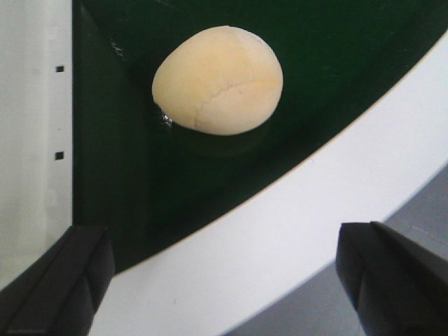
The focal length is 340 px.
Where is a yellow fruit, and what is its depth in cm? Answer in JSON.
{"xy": [218, 80], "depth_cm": 22.2}
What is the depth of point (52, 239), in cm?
23.2
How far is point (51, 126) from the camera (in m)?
0.27
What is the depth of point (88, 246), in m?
0.09
